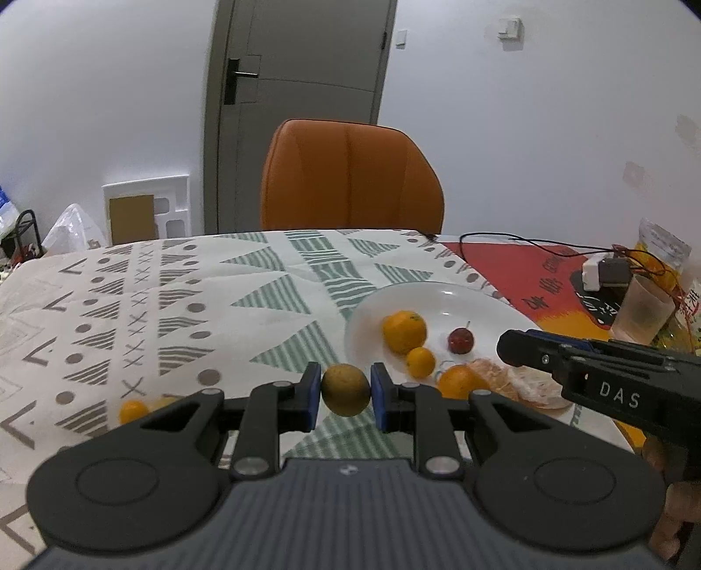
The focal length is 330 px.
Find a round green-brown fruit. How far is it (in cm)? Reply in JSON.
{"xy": [345, 390], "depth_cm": 12.8}
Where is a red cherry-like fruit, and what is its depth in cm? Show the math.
Location: (460, 342)
Endpoints: (461, 327), (461, 354)
Size in the image = 354 - 327 = 27 px
True size ~ 2.5 cm
Depth = focal length * true size / size in the image = 330 * 2.5 / 27 = 30.6 cm
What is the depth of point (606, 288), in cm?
48.7
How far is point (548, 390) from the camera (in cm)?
21.9
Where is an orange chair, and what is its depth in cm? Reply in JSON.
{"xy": [351, 176], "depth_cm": 75.4}
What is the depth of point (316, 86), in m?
1.37
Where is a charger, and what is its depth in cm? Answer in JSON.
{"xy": [602, 271], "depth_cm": 46.8}
